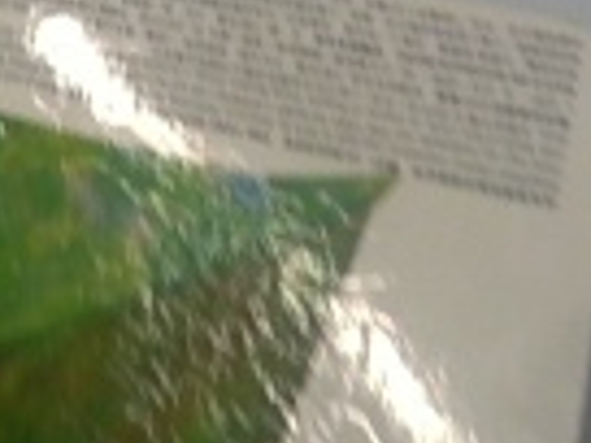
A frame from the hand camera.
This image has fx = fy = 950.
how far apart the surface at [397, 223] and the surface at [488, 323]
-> 0.015 m
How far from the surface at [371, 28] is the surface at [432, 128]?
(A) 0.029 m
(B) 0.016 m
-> (B) 0.016 m
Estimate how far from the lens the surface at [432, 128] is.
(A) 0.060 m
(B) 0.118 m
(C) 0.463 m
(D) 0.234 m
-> (B) 0.118 m
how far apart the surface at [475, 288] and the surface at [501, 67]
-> 0.030 m
